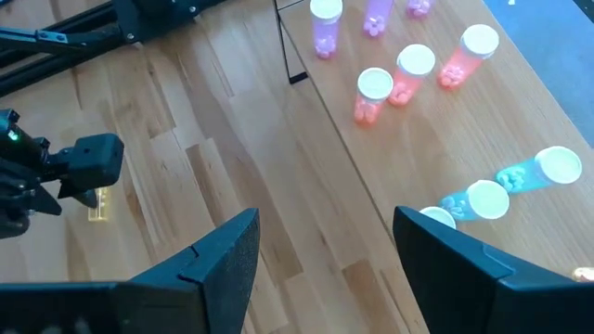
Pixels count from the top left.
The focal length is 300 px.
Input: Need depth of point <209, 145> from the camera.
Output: Estimated at 44.6 cm.
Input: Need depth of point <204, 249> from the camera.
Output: Estimated at 7.1 cm.
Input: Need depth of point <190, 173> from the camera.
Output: Estimated at 43.6 cm.
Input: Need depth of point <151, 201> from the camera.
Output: Estimated at 42.9 cm.
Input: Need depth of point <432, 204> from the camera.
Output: Estimated at 26.4 cm.
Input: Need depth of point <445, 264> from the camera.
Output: Estimated at 7.5 cm.
